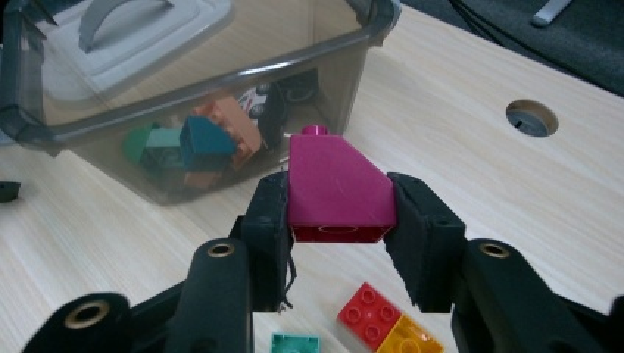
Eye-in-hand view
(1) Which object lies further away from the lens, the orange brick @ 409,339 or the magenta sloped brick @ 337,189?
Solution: the orange brick
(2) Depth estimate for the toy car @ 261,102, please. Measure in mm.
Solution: around 208 millimetres
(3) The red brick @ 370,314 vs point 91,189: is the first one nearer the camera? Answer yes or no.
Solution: yes
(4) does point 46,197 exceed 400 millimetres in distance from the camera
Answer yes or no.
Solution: no
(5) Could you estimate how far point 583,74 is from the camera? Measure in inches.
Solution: around 48.3 inches
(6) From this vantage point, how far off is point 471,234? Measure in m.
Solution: around 0.262 metres
